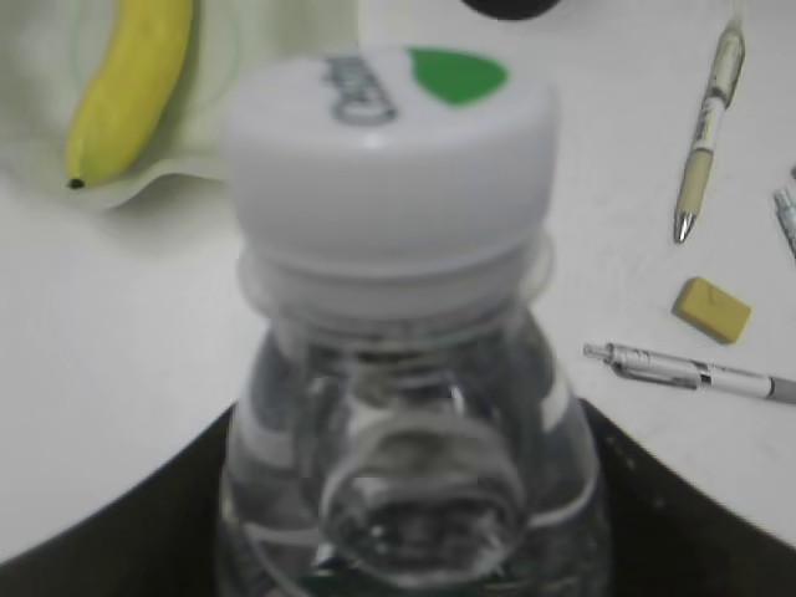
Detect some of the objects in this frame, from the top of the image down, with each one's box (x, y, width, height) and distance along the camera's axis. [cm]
yellow banana: [66, 0, 128, 189], 28.1 cm
white plate: [0, 0, 357, 209], 33.3 cm
beige pen: [674, 12, 71, 232], 35.3 cm
yellow eraser: [673, 277, 78, 66], 31.6 cm
white pen: [583, 343, 213, 62], 30.9 cm

